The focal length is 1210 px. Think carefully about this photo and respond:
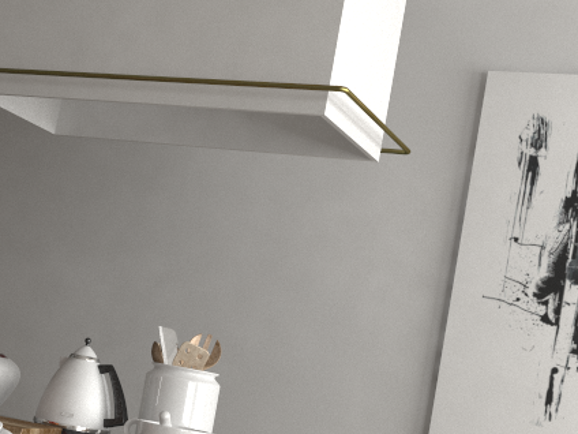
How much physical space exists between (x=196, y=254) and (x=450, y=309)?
0.93m

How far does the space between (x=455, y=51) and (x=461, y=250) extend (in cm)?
68

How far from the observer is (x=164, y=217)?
437cm

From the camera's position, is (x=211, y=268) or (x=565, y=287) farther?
(x=211, y=268)

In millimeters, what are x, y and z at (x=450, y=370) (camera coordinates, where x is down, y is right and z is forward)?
(483, 502, 3872)

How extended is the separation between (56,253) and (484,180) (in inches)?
62.9

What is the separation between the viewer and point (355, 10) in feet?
8.54

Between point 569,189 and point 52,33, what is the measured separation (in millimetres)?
1809

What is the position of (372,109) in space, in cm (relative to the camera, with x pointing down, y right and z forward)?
(-24, 19, 279)

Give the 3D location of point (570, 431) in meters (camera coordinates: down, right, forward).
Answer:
(0.64, 0.83, 3.72)

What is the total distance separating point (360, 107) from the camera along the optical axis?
8.32 ft

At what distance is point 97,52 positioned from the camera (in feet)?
8.91

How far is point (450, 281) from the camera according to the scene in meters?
3.97

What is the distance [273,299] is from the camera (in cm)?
416

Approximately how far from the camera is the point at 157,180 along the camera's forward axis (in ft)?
14.5

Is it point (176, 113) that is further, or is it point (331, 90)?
point (176, 113)

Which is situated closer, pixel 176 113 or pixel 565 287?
pixel 176 113

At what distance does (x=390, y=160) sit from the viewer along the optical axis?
4.12 m

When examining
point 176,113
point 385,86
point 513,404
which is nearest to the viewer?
point 385,86

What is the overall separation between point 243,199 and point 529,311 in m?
1.06

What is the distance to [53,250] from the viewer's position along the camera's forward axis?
450cm

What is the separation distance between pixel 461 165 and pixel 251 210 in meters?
0.73

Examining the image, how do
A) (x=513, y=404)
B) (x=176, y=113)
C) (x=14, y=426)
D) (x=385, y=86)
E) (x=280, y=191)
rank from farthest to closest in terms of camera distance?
(x=280, y=191)
(x=513, y=404)
(x=176, y=113)
(x=385, y=86)
(x=14, y=426)
